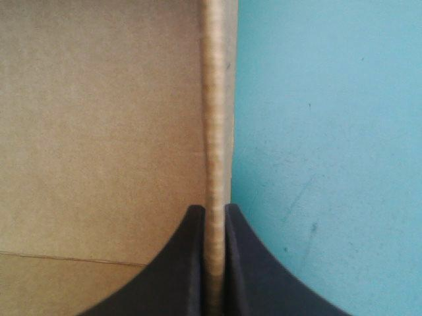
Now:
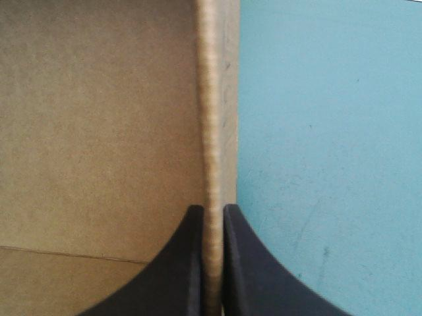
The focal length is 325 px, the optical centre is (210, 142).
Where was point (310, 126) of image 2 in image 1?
[309, 104]
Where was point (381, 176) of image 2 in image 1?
[377, 157]
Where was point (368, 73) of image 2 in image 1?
[373, 51]
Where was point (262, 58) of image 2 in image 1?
[265, 35]
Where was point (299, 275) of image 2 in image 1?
[285, 249]
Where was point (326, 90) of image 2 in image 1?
[327, 69]
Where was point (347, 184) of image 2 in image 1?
[341, 163]
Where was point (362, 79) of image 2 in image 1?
[367, 58]
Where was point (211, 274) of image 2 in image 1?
moved
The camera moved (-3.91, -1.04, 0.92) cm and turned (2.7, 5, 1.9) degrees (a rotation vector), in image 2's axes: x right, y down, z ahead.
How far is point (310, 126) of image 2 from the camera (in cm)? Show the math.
In image 1: (309, 104)
Lens distortion: small
Corrected for the turn = (309, 104) rotated by (-2.7, -5, -1.9) degrees = (277, 117)
Disparity in x = 277 - 310 = -33 px
Pixels from centre = 277 - 210 = 67 px
Depth = (focal length * move right - pixels from centre * move ahead) / disparity = (325 * (-3.91) - 67 * 0.92) / (-33) = (-1270.75 - 61.64) / (-33) = -1332.39 / (-33) = 40.4 cm
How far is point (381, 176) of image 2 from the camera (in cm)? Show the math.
In image 1: (377, 157)
Lens distortion: small
Corrected for the turn = (377, 157) rotated by (-2.7, -5, -1.9) degrees = (344, 167)
Disparity in x = 344 - 381 = -37 px
Pixels from centre = 344 - 210 = 134 px
Depth = (focal length * move right - pixels from centre * move ahead) / disparity = (325 * (-3.91) - 134 * 0.92) / (-37) = (-1270.75 - 123.28) / (-37) = -1394.03 / (-37) = 37.7 cm
